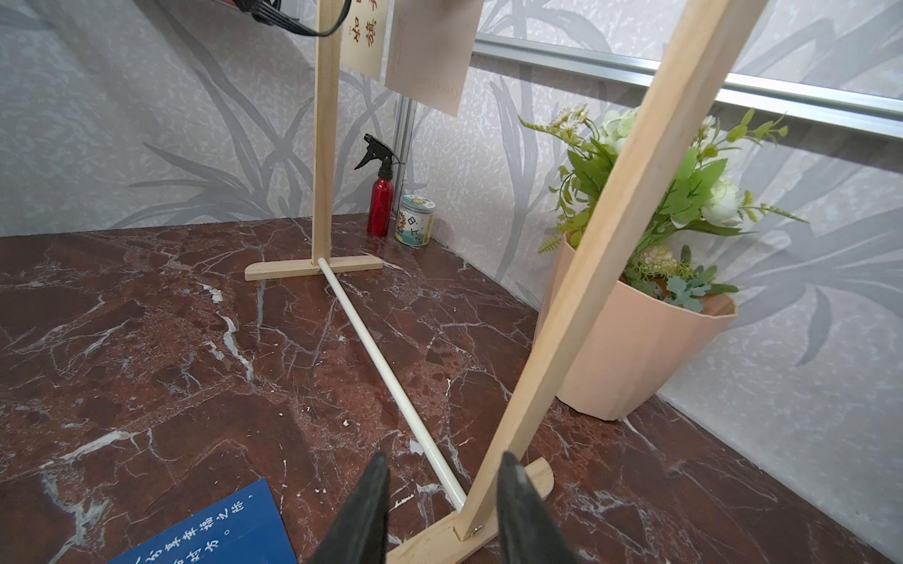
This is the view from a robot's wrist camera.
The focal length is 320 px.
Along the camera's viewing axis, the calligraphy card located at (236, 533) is 235 mm out.
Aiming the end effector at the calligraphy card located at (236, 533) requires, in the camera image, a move down.
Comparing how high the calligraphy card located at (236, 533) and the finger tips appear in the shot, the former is lower.
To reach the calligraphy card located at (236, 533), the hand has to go left.
